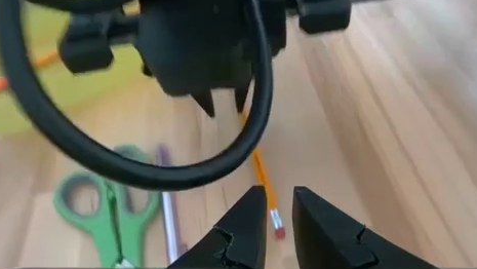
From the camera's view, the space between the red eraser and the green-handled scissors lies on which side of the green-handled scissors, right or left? Right
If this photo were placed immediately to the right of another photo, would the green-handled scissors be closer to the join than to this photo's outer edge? Yes
